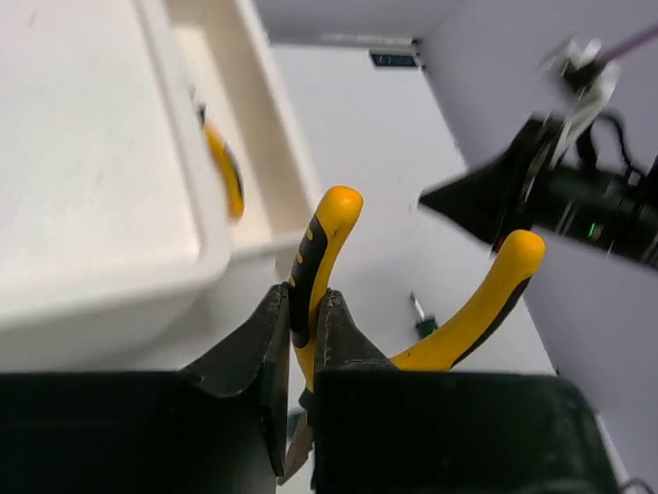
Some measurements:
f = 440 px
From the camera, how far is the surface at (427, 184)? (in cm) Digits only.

71.7

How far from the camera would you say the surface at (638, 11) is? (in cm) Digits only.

58.3

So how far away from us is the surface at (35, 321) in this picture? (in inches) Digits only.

7.1

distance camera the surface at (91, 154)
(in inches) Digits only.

9.2

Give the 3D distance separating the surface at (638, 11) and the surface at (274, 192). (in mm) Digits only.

577

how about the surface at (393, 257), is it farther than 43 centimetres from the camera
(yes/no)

Yes

